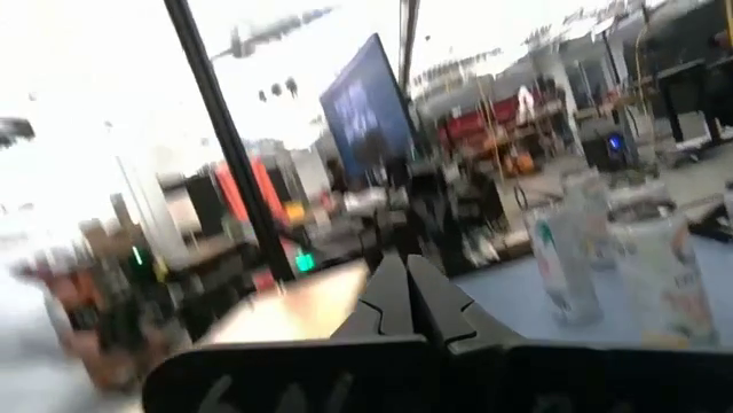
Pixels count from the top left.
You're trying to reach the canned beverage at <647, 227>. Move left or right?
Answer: Right.
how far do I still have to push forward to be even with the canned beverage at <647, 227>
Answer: 18.5 cm.
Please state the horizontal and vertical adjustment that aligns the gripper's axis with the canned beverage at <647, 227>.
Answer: 21.9 cm right and 6.7 cm down.
